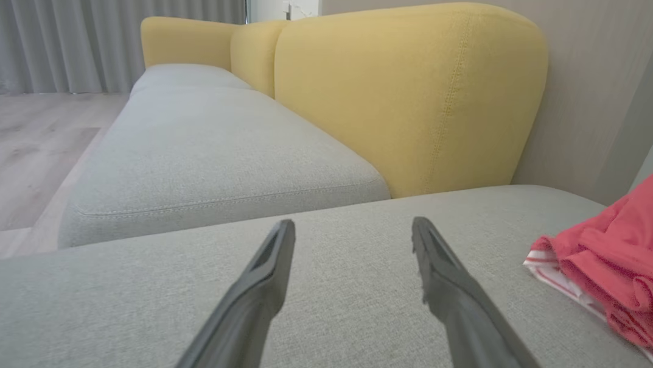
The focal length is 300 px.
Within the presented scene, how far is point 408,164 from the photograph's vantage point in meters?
0.64

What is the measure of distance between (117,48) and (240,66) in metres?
1.72

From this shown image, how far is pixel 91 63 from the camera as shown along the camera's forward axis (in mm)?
2940

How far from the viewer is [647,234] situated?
0.22 m

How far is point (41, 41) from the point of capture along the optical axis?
273.6 centimetres

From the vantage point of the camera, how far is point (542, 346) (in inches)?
7.54

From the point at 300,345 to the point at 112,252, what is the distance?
0.21m

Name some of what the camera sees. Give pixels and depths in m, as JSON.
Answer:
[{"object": "garment", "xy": [649, 262], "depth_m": 0.194}, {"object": "yellow backrest", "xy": [412, 91], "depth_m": 0.605}]

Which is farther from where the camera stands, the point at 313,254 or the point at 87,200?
the point at 87,200

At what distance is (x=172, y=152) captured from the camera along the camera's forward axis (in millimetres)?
570

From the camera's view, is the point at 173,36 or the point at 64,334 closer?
the point at 64,334

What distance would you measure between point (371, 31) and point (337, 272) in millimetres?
673

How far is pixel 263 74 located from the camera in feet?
5.25

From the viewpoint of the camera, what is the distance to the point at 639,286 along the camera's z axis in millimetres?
189

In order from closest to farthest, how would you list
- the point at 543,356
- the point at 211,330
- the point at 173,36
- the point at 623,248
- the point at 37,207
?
the point at 211,330 → the point at 543,356 → the point at 623,248 → the point at 37,207 → the point at 173,36

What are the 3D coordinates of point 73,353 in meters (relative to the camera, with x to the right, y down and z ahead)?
(-0.156, 0.104, 0.181)

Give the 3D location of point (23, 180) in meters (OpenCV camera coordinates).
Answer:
(-1.223, -0.016, 1.241)

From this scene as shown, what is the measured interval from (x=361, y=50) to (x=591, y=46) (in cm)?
49.9
